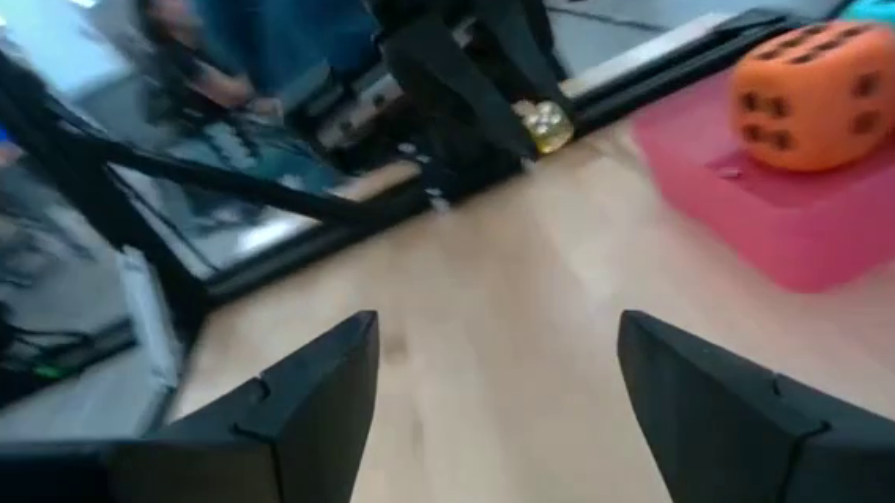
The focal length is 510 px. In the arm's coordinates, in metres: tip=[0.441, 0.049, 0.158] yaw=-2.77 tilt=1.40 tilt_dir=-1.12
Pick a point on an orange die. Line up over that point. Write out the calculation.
Orange die: pixel (818, 92)
Where the gripper would land: below the image
Offset right in the image ~ 0.191 m
Offset up in the image ~ 0.240 m
Image right, in the arm's axes = (cos(yaw), sin(yaw)) = (cos(-2.77), sin(-2.77)) = (-0.932, -0.363)
Image up, in the arm's axes = (-sin(yaw), cos(yaw)) = (0.363, -0.932)
Move = offset right * image right + offset up * image up = 0.191 * (-0.932, -0.363) + 0.240 * (0.363, -0.932) = (-0.091, -0.293) m
Target = tip + move = (0.441, 0.049) + (-0.091, -0.293) = (0.350, -0.244) m
Length of the move = sqrt((-0.091)**2 + (-0.293)**2) = 0.307 m
Lined up before the move (within 0.02 m)? 0.307 >= 0.02, so no
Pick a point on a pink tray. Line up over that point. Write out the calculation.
Pink tray: pixel (818, 226)
Where the gripper would land: below the image
Offset right in the image ~ 0.131 m
Offset up in the image ~ 0.136 m
Image right, in the arm's axes = (cos(yaw), sin(yaw)) = (cos(-2.77), sin(-2.77)) = (-0.932, -0.363)
Image up, in the arm's axes = (-sin(yaw), cos(yaw)) = (0.363, -0.932)
Move = offset right * image right + offset up * image up = 0.131 * (-0.932, -0.363) + 0.136 * (0.363, -0.932) = (-0.073, -0.174) m
Target = tip + move = (0.441, 0.049) + (-0.073, -0.174) = (0.368, -0.125) m
Length of the move = sqrt((-0.073)**2 + (-0.174)**2) = 0.189 m
Lined up before the move (within 0.02 m)? 0.189 >= 0.02, so no
